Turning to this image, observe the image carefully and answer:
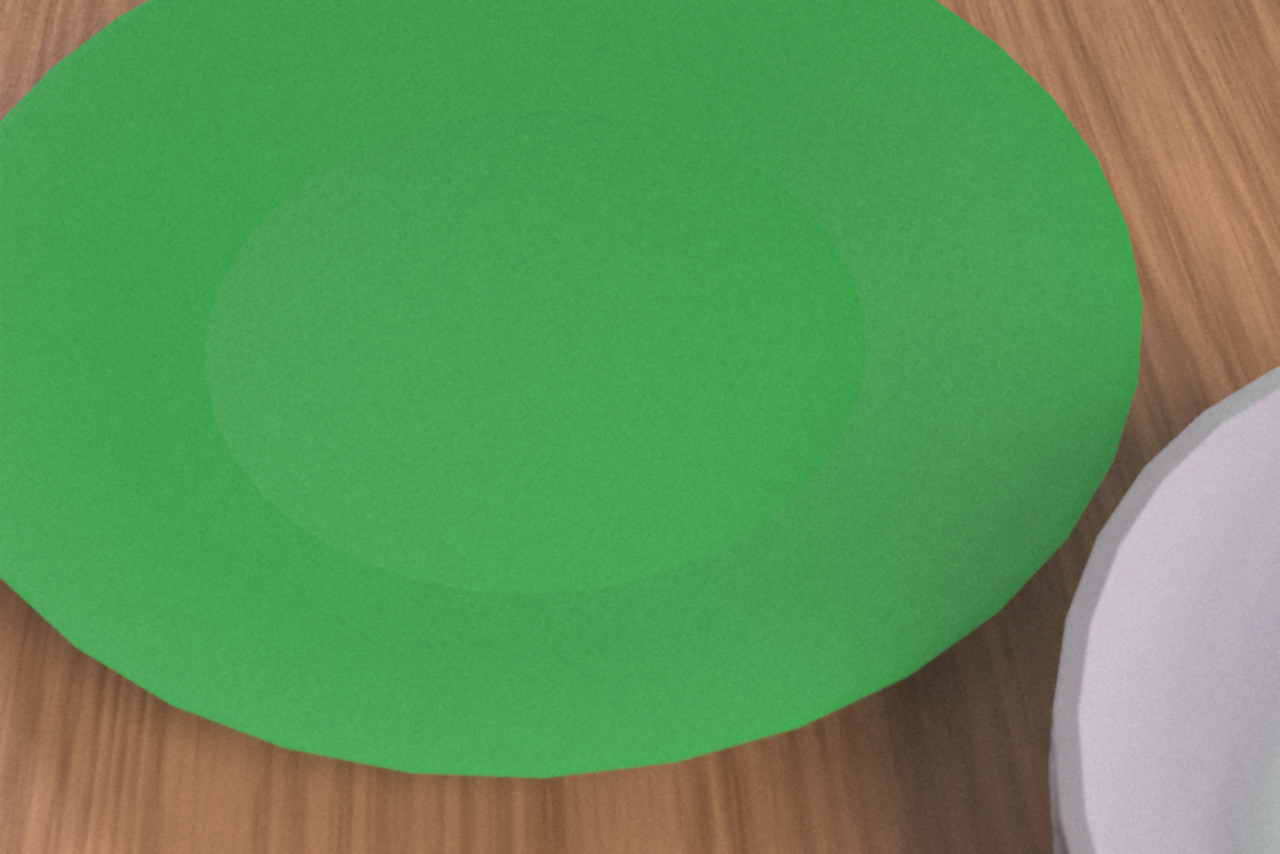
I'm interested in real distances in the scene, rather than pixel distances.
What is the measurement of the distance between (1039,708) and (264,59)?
20.0 centimetres

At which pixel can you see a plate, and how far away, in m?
(545, 364), 0.335 m

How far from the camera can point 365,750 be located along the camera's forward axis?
0.261 meters

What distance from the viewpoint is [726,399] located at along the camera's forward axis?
0.330m

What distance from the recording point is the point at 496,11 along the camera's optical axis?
0.387 meters

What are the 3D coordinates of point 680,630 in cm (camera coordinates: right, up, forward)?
(0.6, -3.2, 29.1)

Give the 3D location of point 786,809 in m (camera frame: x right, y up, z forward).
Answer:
(0.022, -0.058, 0.282)

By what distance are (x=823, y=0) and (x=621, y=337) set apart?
0.091 metres

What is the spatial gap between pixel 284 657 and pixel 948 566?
0.337 ft

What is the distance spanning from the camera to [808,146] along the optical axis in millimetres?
369

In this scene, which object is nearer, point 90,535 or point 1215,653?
point 1215,653

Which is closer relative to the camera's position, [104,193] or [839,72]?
[104,193]

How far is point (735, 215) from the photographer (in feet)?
1.185

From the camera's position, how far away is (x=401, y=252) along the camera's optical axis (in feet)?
1.160

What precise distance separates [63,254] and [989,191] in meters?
0.171

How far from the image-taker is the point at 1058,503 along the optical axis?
0.291 meters

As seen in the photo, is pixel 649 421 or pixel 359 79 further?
pixel 359 79

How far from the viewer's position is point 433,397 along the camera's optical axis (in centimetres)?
33.0
